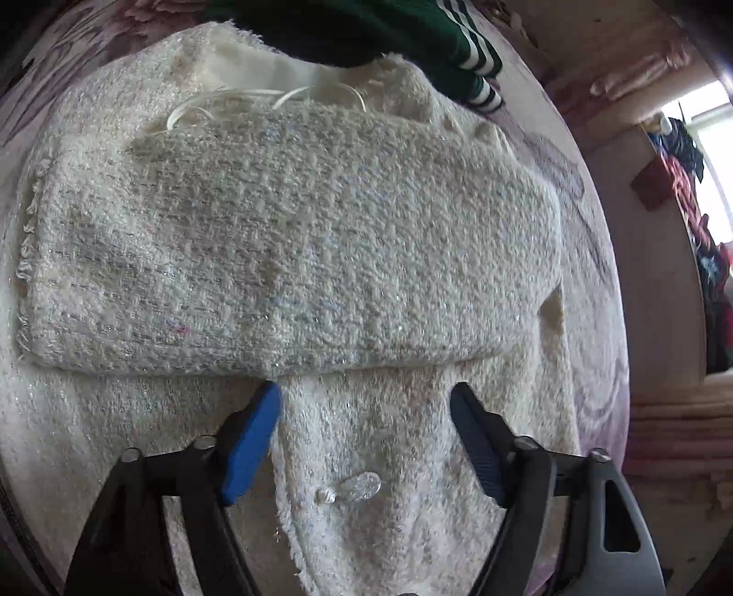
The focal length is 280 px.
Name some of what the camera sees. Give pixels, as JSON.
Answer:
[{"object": "clear button", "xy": [358, 488]}, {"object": "floral bedspread", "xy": [591, 293]}]

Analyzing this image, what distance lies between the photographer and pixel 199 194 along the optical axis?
12.5 cm
